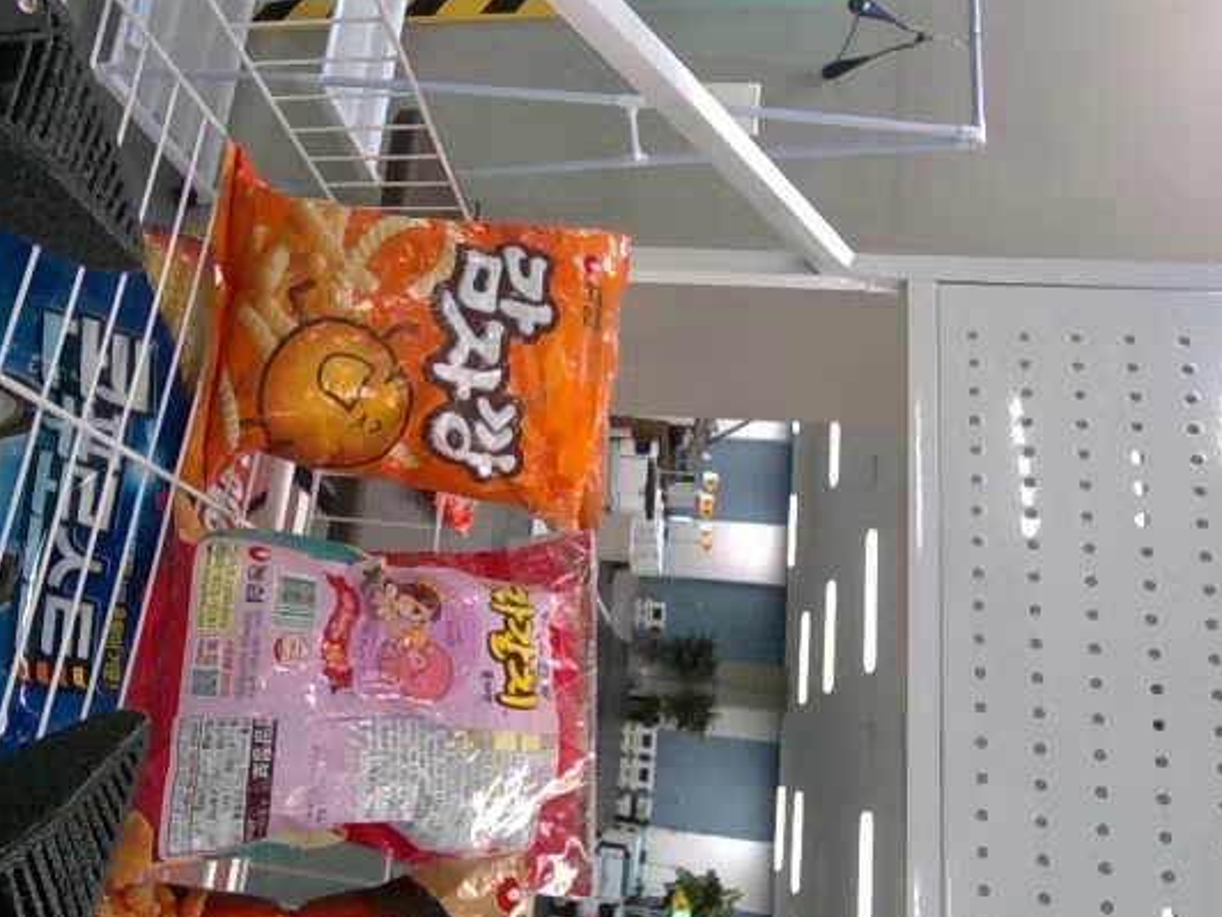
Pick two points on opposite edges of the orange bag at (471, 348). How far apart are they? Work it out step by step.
True span ≈ 20.5 cm
Edges: (216, 316), (614, 366)
Apparent span = sqrt((614 - 216)^2 + (366 - 316)^2) = 401 px
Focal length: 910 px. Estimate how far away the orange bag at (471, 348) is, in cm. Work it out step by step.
Depth = focal length * true span / apparent span = 910 * 20.5 / 401 = 46.5 cm
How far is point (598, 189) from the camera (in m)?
1.759
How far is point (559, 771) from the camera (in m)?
0.430
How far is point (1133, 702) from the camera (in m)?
0.411
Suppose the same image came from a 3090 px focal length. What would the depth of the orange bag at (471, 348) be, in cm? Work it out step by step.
Depth = focal length * true span / apparent span = 3090 * 20.5 / 401 = 158.0 cm
